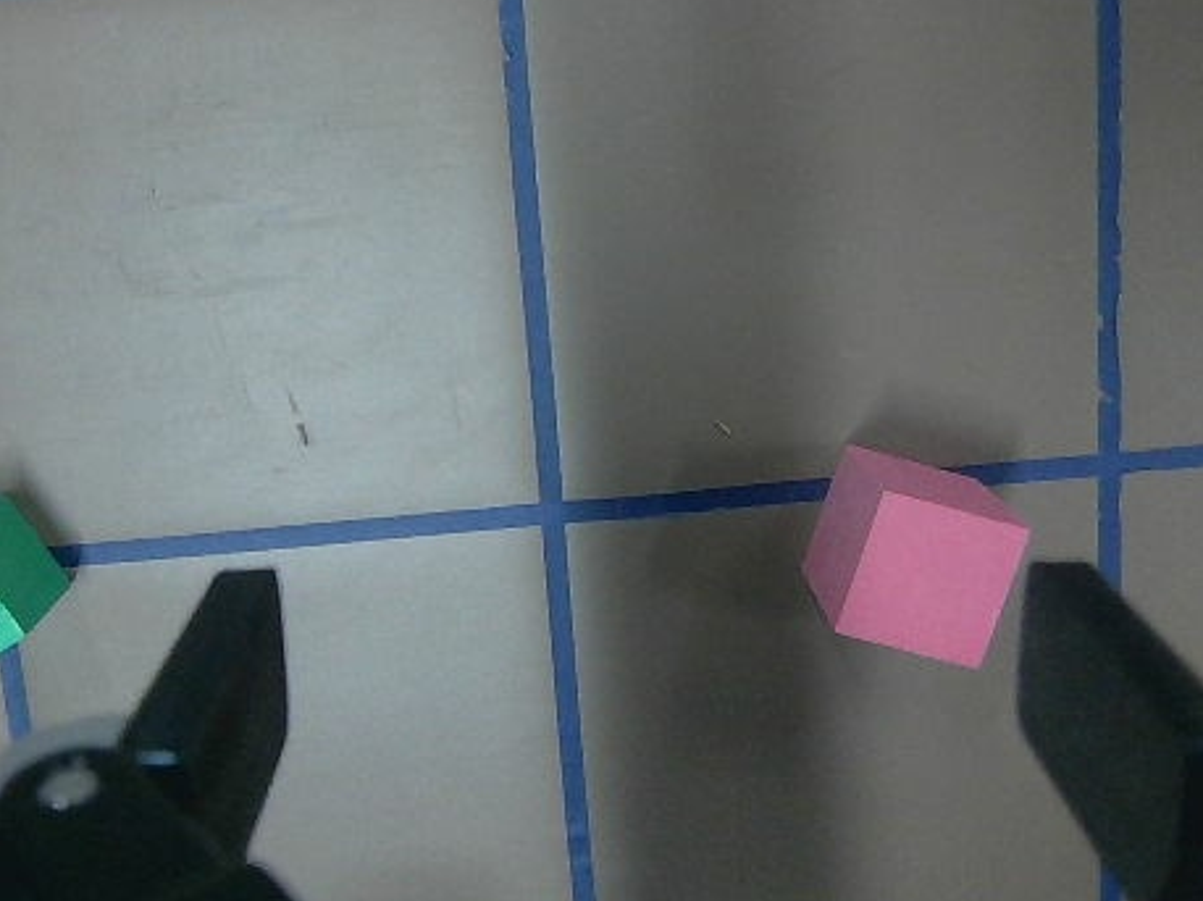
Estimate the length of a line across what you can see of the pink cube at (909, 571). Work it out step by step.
Physical size ≈ 7.4 cm
Edge pixels: (886, 644), (943, 472)
Apparent size = √((943 − 886)² + (644 − 472)²) = 181 px
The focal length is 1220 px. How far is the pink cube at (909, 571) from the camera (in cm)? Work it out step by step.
Depth = focal length × physical size / apparent size = 1220 × 7.4 / 181 = 49.9 cm
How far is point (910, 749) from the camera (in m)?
0.537
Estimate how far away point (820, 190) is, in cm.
50.1
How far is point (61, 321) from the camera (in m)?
0.508
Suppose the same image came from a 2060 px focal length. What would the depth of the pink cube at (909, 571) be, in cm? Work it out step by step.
Depth = focal length × physical size / apparent size = 2060 × 7.4 / 181 = 84.2 cm
